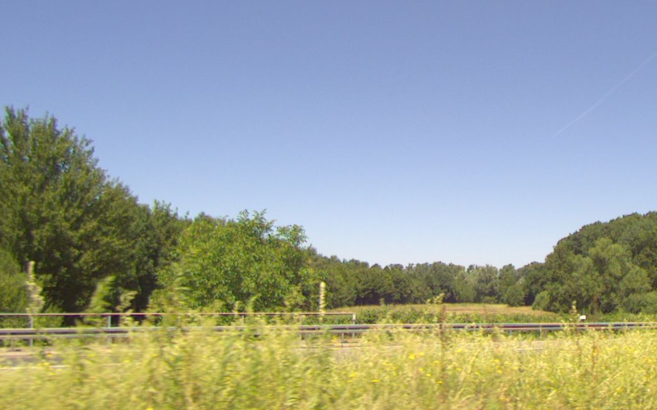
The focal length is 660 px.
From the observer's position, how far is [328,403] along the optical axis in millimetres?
3204

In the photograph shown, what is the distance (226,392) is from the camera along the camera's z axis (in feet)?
10.7

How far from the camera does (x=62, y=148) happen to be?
40.4m

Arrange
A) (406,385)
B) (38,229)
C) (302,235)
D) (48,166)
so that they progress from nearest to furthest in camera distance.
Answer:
(406,385), (302,235), (38,229), (48,166)

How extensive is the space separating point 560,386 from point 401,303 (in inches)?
1060

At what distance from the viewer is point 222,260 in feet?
88.7

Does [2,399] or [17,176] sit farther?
[17,176]

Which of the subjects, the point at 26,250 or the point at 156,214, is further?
the point at 156,214

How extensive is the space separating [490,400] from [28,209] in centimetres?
3591

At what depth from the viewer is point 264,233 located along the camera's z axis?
29.9 m

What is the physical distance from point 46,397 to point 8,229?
1395 inches

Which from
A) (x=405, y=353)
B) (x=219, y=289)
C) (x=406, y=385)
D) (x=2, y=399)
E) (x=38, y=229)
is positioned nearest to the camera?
(x=2, y=399)

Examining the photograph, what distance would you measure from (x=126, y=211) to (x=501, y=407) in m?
38.3

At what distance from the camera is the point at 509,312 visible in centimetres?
3062

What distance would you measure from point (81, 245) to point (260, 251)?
12846mm

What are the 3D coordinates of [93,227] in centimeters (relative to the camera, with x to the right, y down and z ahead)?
(-1233, 133, 3766)

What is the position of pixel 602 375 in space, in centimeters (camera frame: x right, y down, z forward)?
(176, 105, 394)

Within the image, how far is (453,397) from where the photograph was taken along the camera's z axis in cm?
331

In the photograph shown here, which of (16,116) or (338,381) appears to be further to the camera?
(16,116)

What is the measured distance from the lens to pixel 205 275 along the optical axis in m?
26.0

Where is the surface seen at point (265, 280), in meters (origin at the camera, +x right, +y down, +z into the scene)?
(-2.61, 3.13, 28.67)

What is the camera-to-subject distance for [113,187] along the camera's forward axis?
4042cm

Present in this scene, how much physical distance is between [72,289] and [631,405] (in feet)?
128
